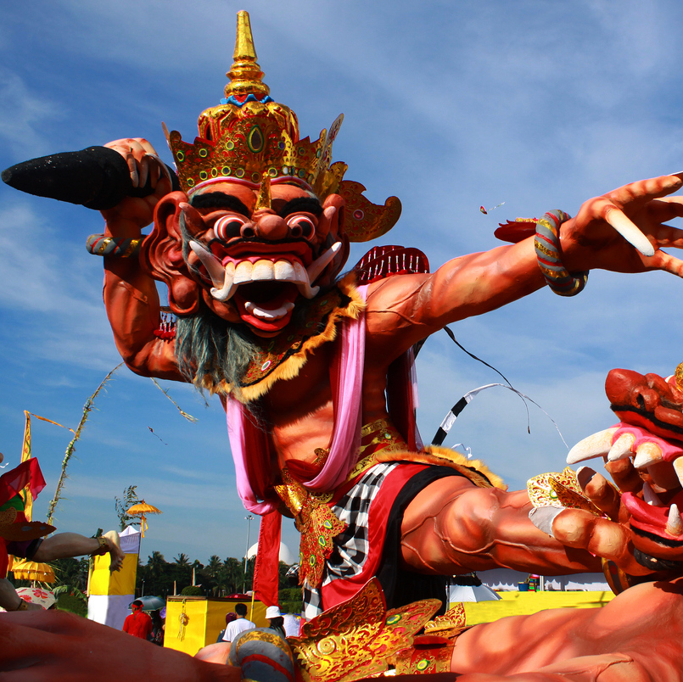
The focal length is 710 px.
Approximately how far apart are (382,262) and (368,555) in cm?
108

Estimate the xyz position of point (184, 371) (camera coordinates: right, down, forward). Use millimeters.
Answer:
(-598, 115, 2707)

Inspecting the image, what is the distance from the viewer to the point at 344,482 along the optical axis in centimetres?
240

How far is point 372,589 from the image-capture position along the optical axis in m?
1.73

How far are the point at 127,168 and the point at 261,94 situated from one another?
2.02 feet

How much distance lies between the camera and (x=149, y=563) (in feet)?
78.7

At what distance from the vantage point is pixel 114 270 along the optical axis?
2.83 metres

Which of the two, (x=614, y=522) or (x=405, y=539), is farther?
(x=405, y=539)

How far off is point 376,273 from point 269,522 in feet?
3.71

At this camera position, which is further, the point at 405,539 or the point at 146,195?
the point at 146,195

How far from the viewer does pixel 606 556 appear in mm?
1313

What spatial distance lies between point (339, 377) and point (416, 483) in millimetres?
450

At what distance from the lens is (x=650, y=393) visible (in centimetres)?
123

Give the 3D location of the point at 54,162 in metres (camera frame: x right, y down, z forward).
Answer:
(-0.99, -0.62, 2.46)

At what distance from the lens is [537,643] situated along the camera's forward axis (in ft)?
4.72

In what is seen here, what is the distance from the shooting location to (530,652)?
4.67 feet

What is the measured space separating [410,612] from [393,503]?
538mm

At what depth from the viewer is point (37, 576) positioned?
5953 mm

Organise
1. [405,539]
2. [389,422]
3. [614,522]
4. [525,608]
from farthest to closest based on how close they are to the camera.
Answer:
1. [525,608]
2. [389,422]
3. [405,539]
4. [614,522]

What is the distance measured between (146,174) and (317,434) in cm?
120

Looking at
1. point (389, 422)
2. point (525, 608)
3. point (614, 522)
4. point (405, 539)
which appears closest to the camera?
point (614, 522)

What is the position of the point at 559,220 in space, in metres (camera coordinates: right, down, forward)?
(0.59, -0.33, 1.93)

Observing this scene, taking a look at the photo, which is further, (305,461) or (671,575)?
(305,461)
